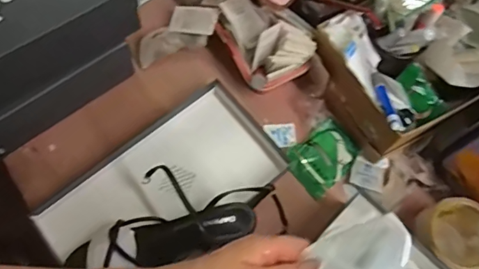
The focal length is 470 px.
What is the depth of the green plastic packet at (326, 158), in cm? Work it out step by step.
Opposite edges: (296, 179), (348, 136)
Actual size ≈ 9.5 cm
Apparent size = √((348 − 296)² + (179 − 136)²) = 67 px
Depth = focal length × actual size ÷ apparent size = 470 × 9.5 ÷ 67 = 66.6 cm
